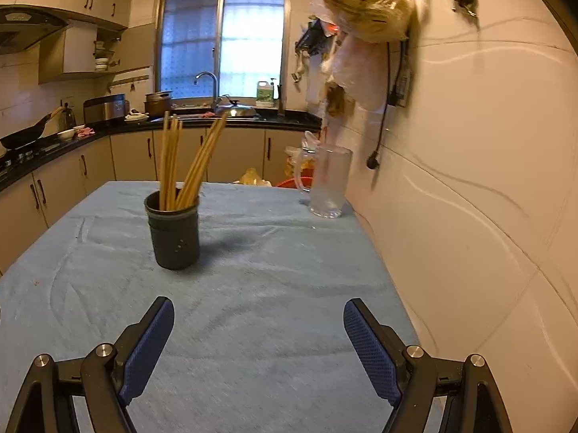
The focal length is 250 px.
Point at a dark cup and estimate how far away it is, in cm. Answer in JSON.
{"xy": [173, 230], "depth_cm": 31.6}
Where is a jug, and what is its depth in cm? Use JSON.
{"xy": [332, 162], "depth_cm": 46.8}
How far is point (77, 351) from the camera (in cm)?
20.7
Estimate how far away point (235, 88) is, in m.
1.824
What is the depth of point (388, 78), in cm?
50.7
